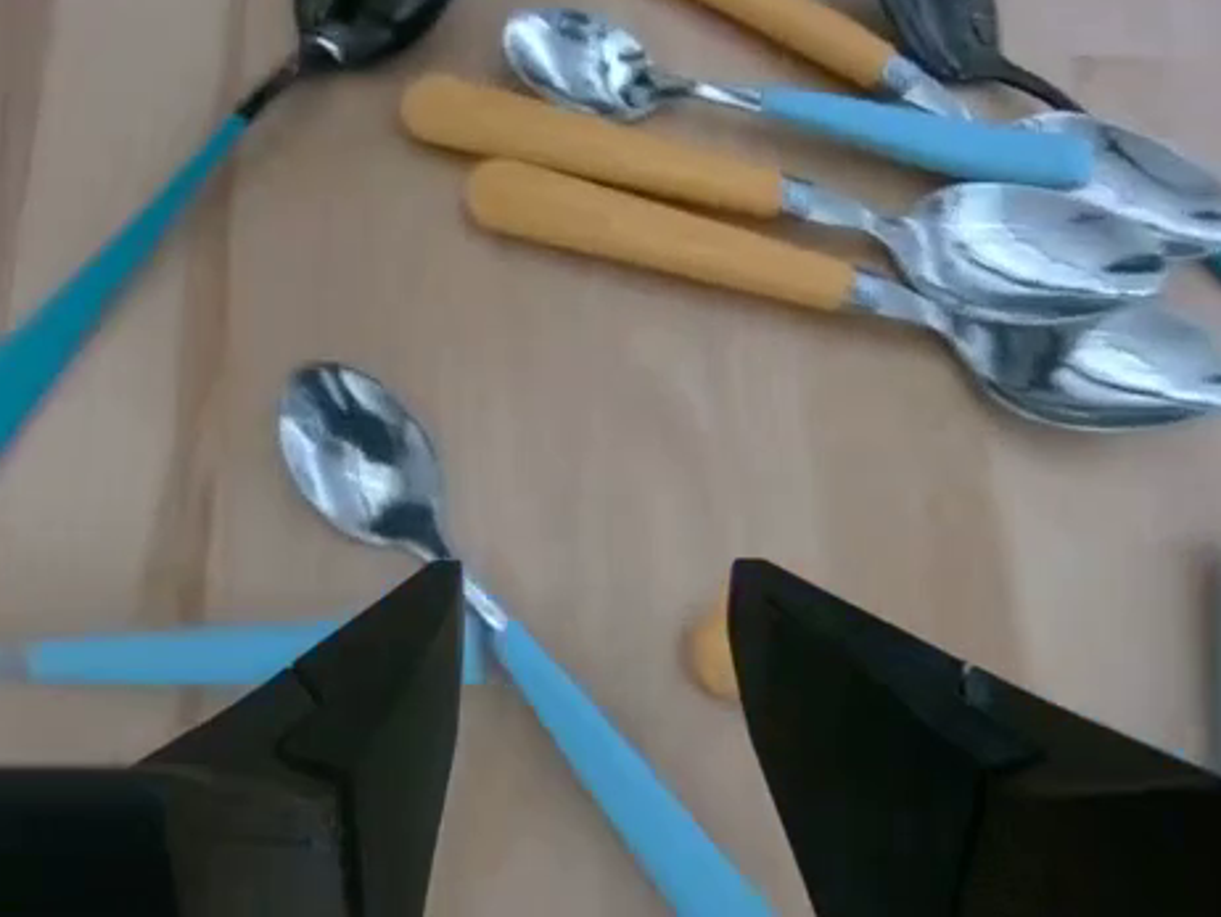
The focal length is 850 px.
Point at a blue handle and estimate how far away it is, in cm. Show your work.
Location: (609, 759)
Opposite edges: (598, 802), (646, 761)
Size in the image = √((646 - 598)² + (802 - 761)²) = 63 px
True size ≈ 1.3 cm
Depth = focal length × true size / size in the image = 850 × 1.3 / 63 = 17.5 cm
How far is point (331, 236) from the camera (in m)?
0.204
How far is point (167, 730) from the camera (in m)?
0.172
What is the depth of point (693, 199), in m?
0.214
